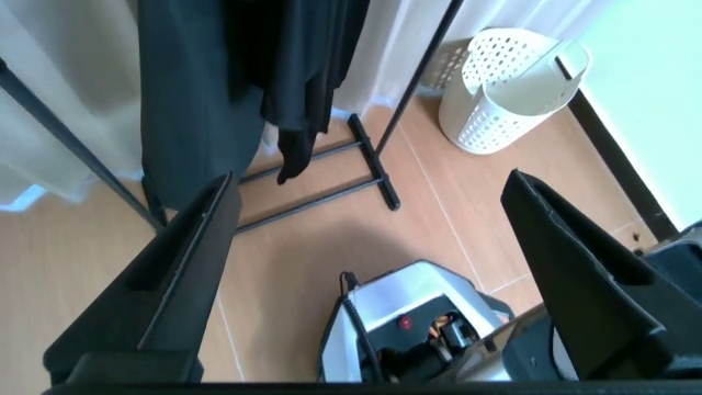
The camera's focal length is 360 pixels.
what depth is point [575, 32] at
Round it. By my estimate, point [575, 32] is 1.4 m from the camera.
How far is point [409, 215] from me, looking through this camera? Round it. Along the camera's viewing axis, point [409, 215] is 1.3 m out.
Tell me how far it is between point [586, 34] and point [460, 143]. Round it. Measured point to point, point [586, 34] and point [460, 143] are 0.7 m apart.
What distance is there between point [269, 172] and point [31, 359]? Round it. A straight line from point [269, 172] to point [31, 359] would be 0.8 m long.
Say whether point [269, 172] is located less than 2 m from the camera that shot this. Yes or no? Yes
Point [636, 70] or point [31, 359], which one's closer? Of point [31, 359] and point [636, 70], the lower depth value goes to point [31, 359].
